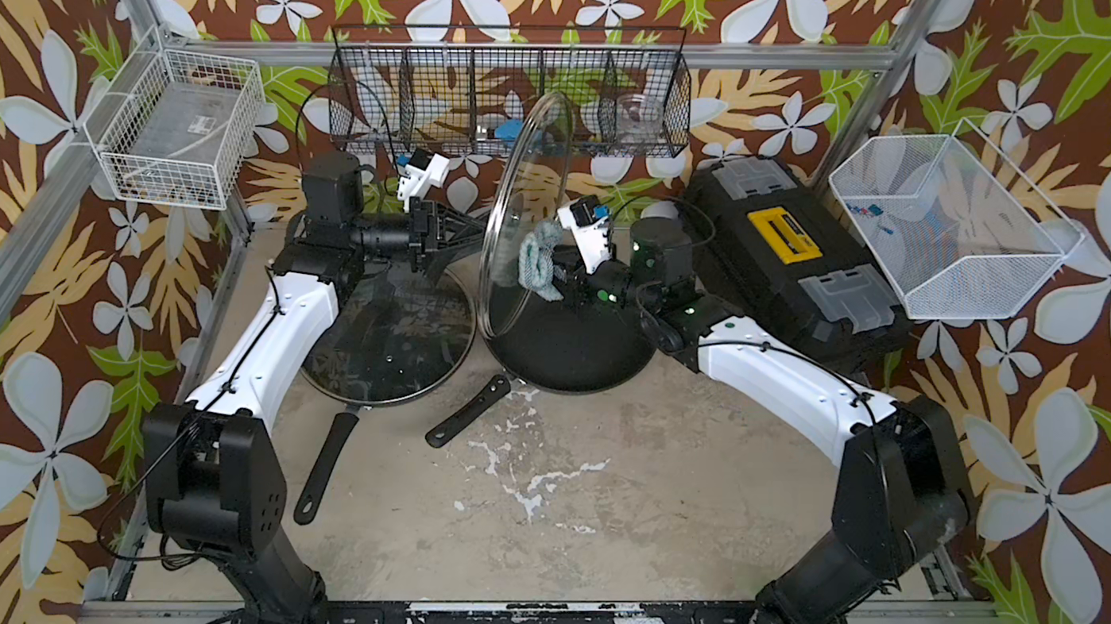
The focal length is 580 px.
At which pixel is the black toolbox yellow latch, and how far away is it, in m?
(813, 278), 0.904 m
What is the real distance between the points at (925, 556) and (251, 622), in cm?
65.4
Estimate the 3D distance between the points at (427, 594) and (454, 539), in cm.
7.9
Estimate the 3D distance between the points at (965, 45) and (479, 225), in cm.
75.6
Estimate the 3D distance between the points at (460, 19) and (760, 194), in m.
0.602
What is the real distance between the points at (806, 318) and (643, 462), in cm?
33.0
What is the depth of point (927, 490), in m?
0.483
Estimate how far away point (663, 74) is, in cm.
95.5
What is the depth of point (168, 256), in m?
0.995
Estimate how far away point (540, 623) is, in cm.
77.3
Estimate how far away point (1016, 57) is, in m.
0.747
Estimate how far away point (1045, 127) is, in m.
0.700
